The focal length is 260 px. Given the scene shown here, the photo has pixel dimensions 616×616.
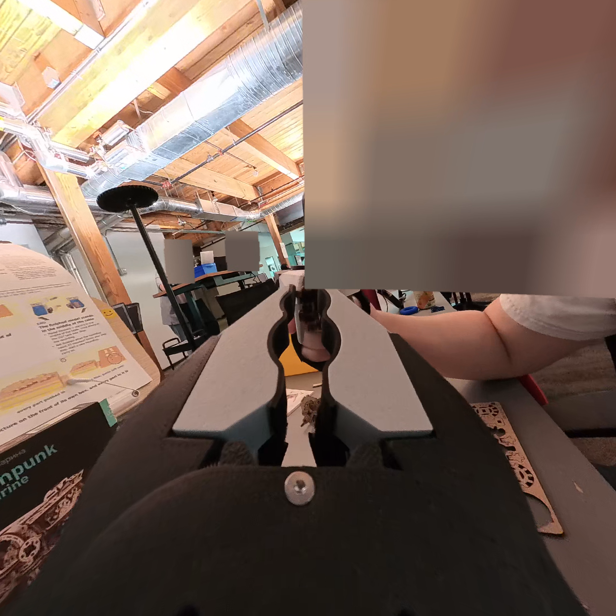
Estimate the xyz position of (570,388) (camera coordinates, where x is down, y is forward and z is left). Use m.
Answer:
(0.395, 1.277, -1.296)

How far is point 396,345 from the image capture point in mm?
90

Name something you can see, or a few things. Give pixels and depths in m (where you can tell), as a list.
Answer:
- laser-cut wooden sheet [513, 463]
- instruction sheet [50, 333]: 0.420 m
- grey table [566, 466]: 0.235 m
- small wooden sub-assembly [310, 411]: 0.403 m
- dark model box [43, 483]: 0.279 m

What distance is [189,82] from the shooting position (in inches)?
115.03

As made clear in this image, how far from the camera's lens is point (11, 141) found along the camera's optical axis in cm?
254.8

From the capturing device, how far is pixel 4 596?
23.9 cm

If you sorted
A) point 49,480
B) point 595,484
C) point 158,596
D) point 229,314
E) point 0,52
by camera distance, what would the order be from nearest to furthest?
point 158,596
point 595,484
point 49,480
point 229,314
point 0,52

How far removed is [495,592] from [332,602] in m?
0.024

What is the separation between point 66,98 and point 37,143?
1.523 ft

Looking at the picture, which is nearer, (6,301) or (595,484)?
(595,484)

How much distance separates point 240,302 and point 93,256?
7.701 feet

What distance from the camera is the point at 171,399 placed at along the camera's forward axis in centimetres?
7.2

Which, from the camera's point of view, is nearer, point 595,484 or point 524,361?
point 595,484

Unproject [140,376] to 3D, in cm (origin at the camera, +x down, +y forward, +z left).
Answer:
(12.8, 48.4, 31.3)

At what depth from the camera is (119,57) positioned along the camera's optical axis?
201.7 cm

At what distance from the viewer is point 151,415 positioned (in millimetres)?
68

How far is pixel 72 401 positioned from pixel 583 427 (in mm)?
773

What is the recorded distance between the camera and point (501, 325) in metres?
0.362
